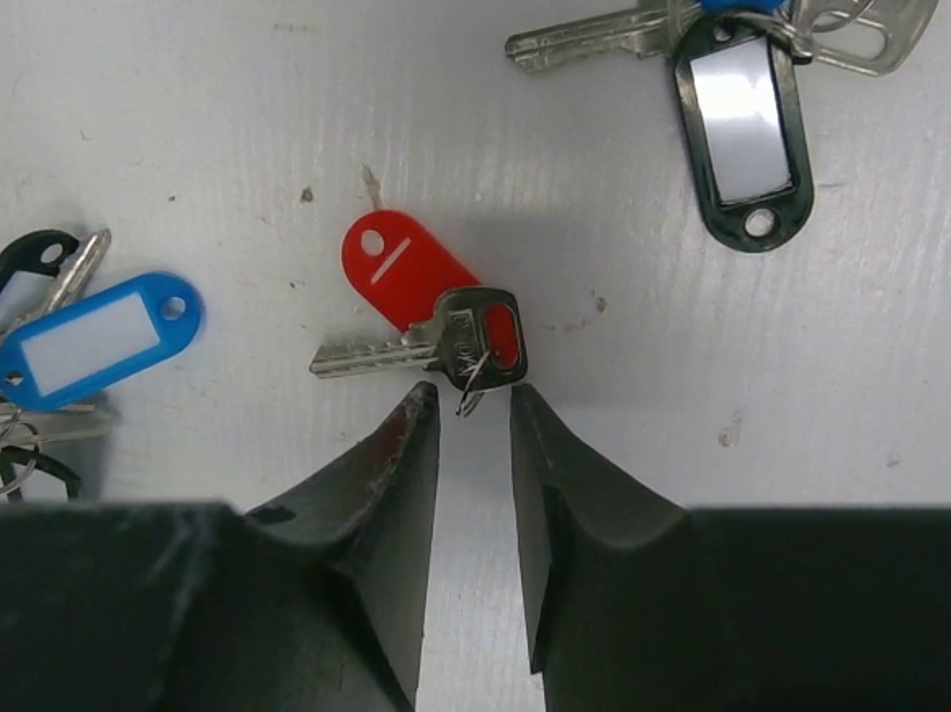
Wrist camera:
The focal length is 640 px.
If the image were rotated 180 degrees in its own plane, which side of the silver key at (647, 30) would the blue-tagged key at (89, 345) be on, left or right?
right
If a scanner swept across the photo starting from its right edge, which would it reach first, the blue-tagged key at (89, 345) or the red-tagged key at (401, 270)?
the red-tagged key
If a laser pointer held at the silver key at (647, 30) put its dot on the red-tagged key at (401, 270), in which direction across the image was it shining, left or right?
left
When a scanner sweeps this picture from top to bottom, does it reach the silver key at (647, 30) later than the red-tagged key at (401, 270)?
no
